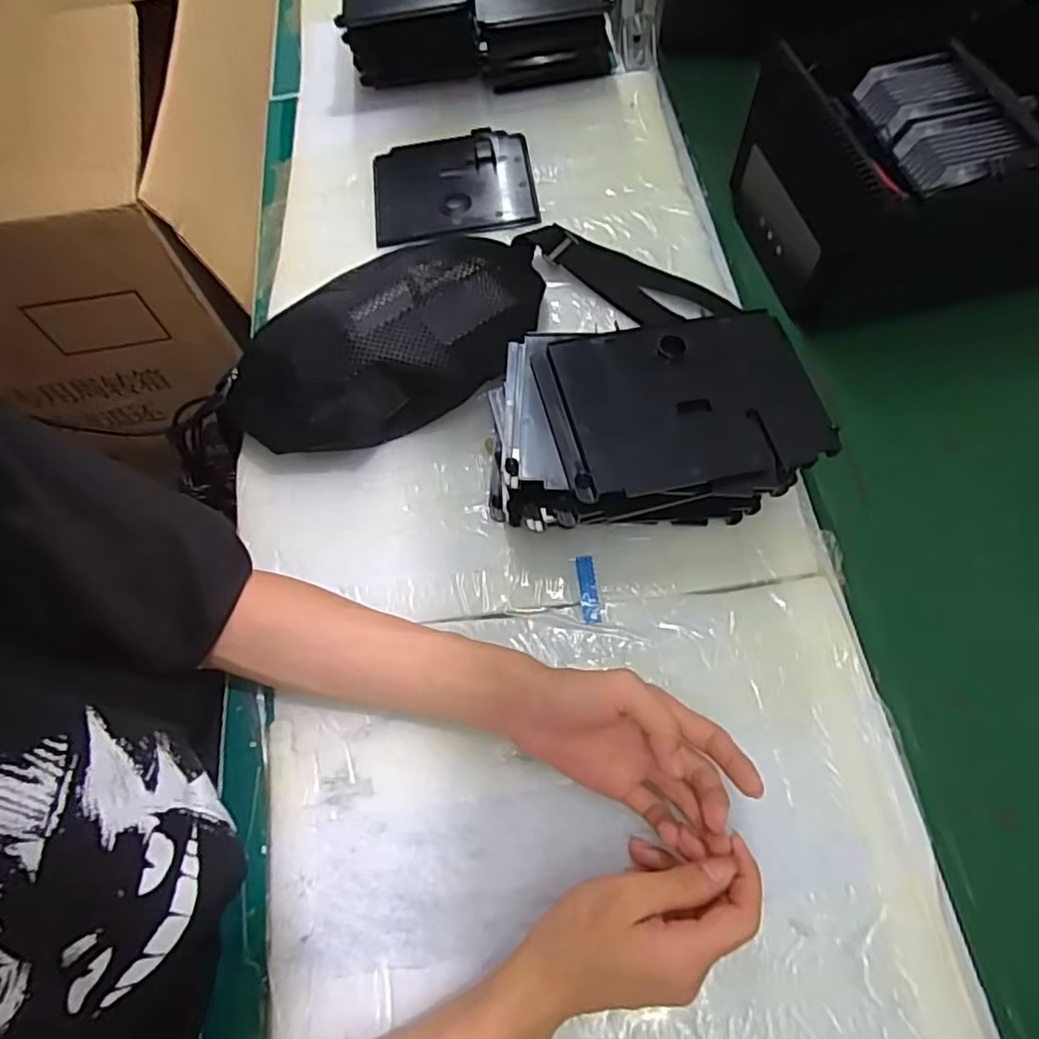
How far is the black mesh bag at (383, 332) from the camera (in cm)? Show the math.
Edge pixels: (232, 425), (537, 272)
Real size ≈ 26.7 cm
Size in the image = √((537 − 232)² + (425 − 272)²) = 341 px
Focal length ≈ 650 px
Distance from the camera = focal length × real size / size in the image = 650 × 26.7 / 341 = 50.9 cm
